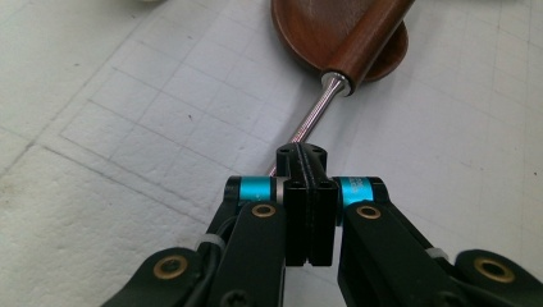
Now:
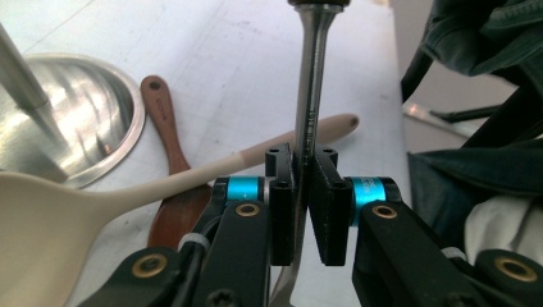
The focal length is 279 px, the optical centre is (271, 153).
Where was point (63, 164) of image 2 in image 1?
out of view
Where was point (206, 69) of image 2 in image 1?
out of view
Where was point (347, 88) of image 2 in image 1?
out of view
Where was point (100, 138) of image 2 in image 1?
out of view
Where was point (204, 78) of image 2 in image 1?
out of view
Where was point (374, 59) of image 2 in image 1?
out of view
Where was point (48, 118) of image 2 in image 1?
out of view
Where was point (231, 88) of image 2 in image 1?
out of view
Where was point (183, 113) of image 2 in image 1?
out of view
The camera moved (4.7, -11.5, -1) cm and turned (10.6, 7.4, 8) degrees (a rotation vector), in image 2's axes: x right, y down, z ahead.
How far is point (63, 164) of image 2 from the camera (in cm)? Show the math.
Same point in image 1: out of view, so can't triangulate
Estimated depth: about 19.8 cm
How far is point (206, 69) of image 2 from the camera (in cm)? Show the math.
Same point in image 1: out of view, so can't triangulate
Estimated depth: about 28.9 cm
